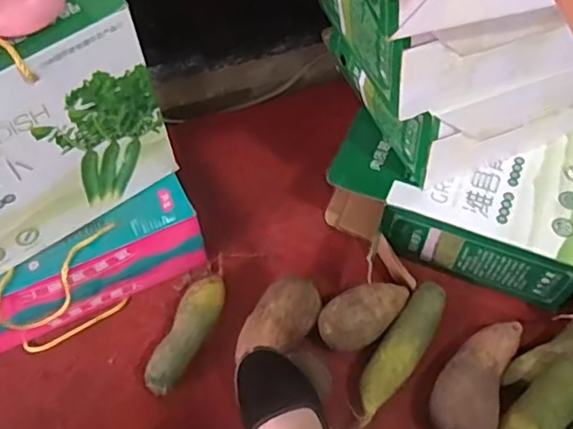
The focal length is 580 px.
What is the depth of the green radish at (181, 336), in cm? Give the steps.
Edge pixels: (218, 274), (155, 395)
Physical span ≈ 18.3 cm
Apparent span = √((218 - 155)² + (395 - 274)²) = 136 px
Depth = focal length · physical span / apparent span = 580 · 18.3 / 136 = 78.0 cm
